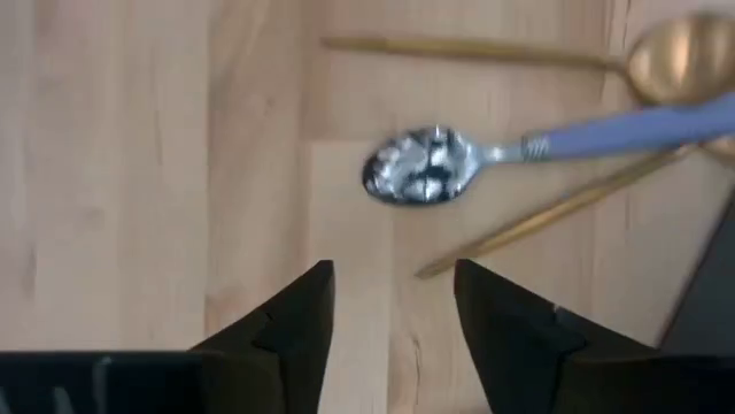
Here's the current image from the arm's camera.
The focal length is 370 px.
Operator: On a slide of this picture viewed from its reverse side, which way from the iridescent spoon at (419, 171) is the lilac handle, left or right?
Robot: left
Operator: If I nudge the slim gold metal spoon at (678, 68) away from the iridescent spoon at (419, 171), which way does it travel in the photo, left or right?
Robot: right
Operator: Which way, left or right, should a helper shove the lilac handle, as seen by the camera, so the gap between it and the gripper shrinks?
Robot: left
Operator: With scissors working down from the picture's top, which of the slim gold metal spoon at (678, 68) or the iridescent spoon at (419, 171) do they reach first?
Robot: the slim gold metal spoon
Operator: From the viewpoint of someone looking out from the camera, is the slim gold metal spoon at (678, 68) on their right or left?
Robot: right
